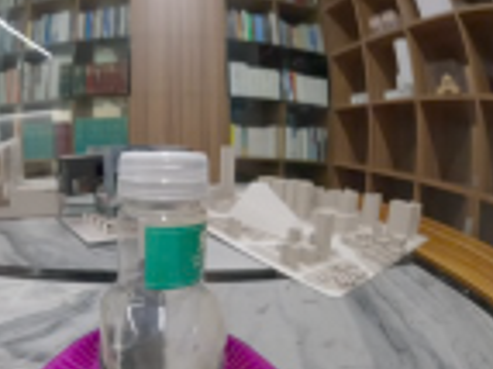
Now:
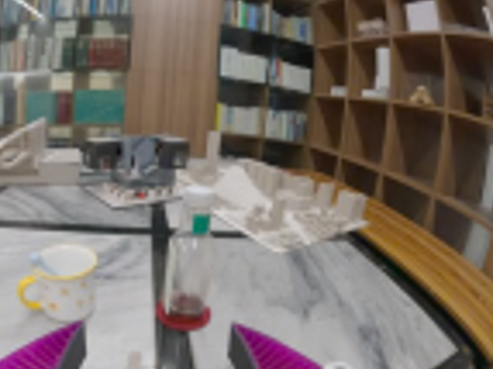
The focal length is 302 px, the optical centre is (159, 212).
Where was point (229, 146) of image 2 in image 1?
[246, 172]
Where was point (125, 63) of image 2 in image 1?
[126, 88]
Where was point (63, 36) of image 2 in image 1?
[59, 63]
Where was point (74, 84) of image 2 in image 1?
[73, 114]
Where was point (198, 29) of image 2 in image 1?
[202, 45]
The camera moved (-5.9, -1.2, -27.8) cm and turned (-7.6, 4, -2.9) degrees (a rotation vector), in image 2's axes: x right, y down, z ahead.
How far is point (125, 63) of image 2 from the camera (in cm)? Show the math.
In image 1: (126, 88)
Lens distortion: too large to triangulate
Depth ≈ 230.2 cm
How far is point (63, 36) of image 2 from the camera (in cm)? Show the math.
In image 1: (59, 63)
Lens distortion: too large to triangulate
Depth ≈ 218.8 cm
